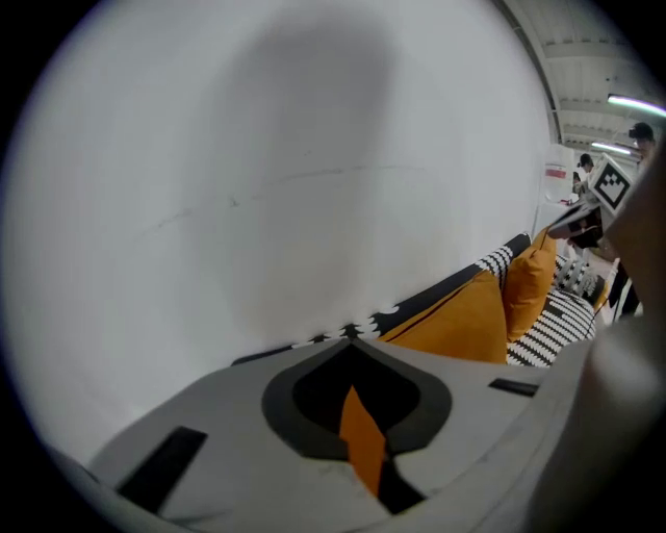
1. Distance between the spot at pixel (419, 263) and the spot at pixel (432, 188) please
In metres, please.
0.166 metres
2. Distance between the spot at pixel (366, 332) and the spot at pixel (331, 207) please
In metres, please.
0.239 metres
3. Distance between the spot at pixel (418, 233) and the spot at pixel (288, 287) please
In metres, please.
0.272 metres
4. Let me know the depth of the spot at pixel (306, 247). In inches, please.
8.9 inches
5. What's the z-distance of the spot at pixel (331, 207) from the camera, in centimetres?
21.9 centimetres
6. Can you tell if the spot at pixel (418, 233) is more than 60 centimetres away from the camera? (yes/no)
no
